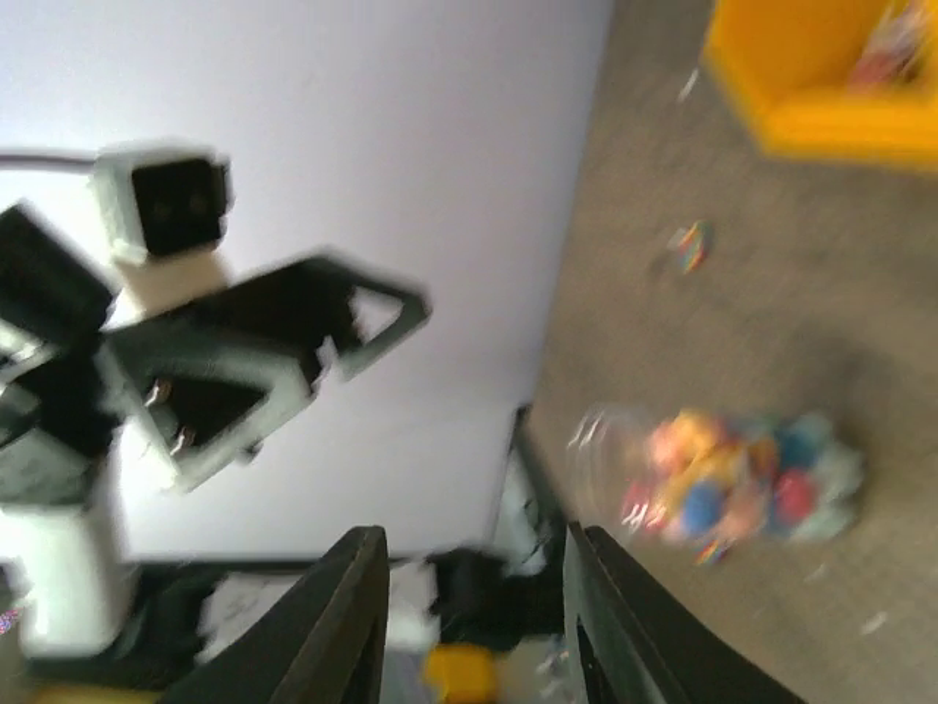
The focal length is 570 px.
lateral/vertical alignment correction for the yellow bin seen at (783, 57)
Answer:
right 14.0 centimetres and up 8.4 centimetres
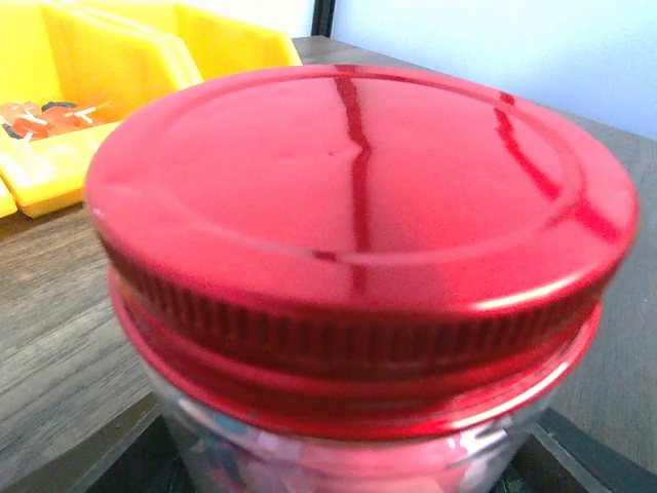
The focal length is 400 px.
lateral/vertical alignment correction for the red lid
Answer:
right 0.3 centimetres and up 5.3 centimetres
